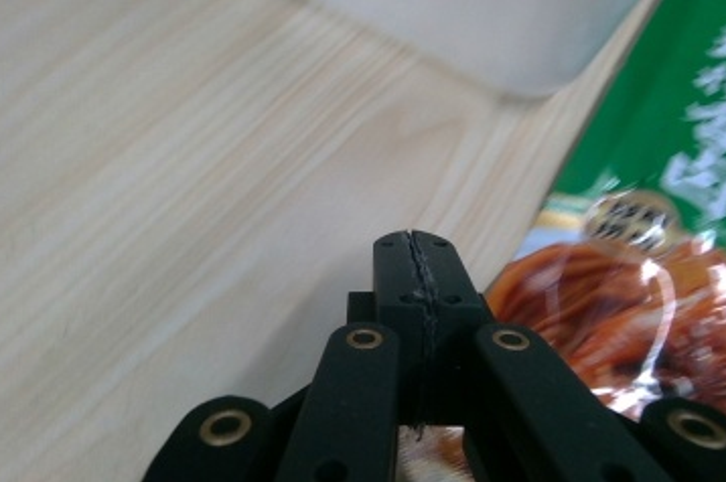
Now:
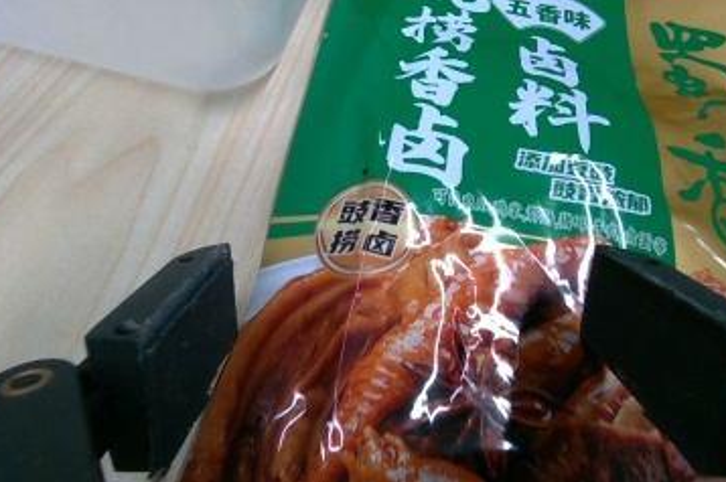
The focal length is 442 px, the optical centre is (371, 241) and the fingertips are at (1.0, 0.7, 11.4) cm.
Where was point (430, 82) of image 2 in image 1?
[717, 128]
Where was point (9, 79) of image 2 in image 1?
[357, 52]
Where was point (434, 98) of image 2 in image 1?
[719, 141]
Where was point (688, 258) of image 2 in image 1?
out of view
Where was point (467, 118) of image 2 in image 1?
out of view
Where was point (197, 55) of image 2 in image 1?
[500, 61]
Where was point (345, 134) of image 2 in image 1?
[628, 148]
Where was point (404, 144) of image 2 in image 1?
[681, 171]
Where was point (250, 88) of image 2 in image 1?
[539, 99]
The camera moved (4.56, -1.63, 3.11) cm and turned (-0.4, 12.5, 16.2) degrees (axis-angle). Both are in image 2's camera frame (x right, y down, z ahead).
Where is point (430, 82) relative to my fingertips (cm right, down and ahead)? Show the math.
Match in image 1: (717, 128)
Lens distortion: small
Corrected for the turn = (717, 128) rotated by (0.4, -12.5, -16.2) degrees = (546, 70)
Shift in x = 546 - 430 = 116 px
Pixels from centre = 546 - 371 = 175 px
Depth = (focal length · move right - pixels from centre · move ahead) / shift = (442 · 4.56 - 175 · 3.11) / 116 = (2015.52 - 544.25) / 116 = 1471.27 / 116 = 12.7 cm
Right of the camera = (x - centre x) · depth / focal length = (430 - 371) · 12.7 / 442 = 1.7 cm
Down from the camera = (y - centre y) · depth / focal length = (82 - 241) · 12.7 / 442 = -4.6 cm
From the fingertips = (right, down, depth) - fingertips = (1.7, -4.6, 12.7) - (1.0, 0.7, 11.4) = (0.7, -5.3, 1.3) cm
Would closing now pinch that exact spot? no
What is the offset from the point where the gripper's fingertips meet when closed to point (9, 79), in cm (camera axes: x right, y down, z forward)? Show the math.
Match in image 1: (357, 52)
Lens distortion: small
Corrected for the turn = (357, 52) rotated by (0.4, -12.5, -16.2) degrees = (203, 66)
Shift in x = 203 - 9 = 194 px
Pixels from centre = 203 - 371 = -168 px
Depth = (focal length · move right - pixels from centre · move ahead) / shift = (442 · 4.56 - (-168) · 3.11) / 194 = (2015.52 - (-522.48)) / 194 = 2538 / 194 = 13.1 cm
Right of the camera ≈ -10.9 cm
Down from the camera ≈ -4.9 cm
From the fingertips = (right, down, depth) - fingertips = (-10.9, -4.9, 13.1) - (1.0, 0.7, 11.4) = (-11.9, -5.6, 1.7) cm
Would closing now pinch that exact spot? no
